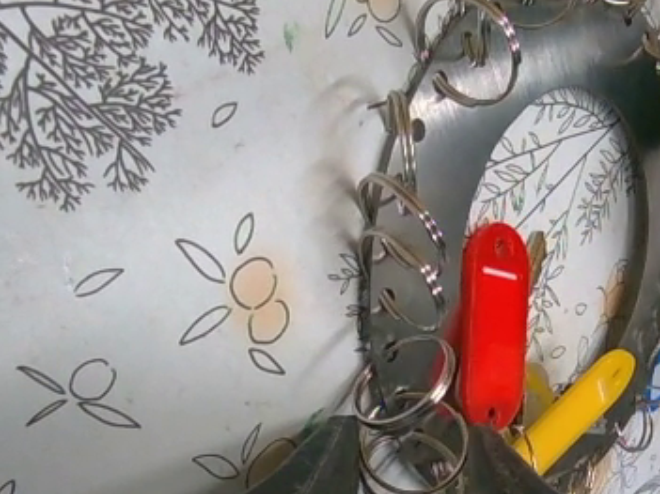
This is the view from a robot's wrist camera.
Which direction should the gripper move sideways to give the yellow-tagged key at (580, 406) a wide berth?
Left
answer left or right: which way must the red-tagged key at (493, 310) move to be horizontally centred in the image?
Left
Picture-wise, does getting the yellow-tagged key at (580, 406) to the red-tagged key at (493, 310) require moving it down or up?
Up
